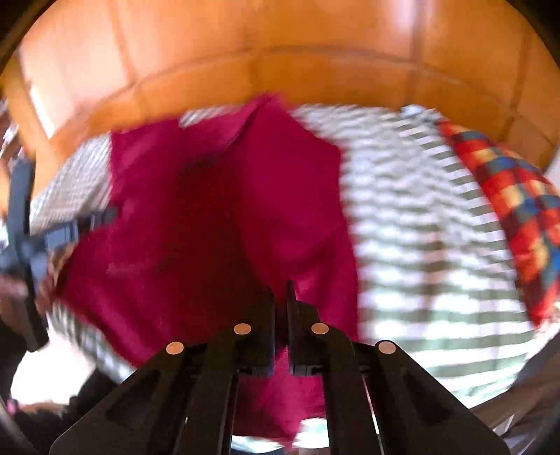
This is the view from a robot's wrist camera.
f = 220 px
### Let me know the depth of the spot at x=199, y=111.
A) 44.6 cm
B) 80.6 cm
A

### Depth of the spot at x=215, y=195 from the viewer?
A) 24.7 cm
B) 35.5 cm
A

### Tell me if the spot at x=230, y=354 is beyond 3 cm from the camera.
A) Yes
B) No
A

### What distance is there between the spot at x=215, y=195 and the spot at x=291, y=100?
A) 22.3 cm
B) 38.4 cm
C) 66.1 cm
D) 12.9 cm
B

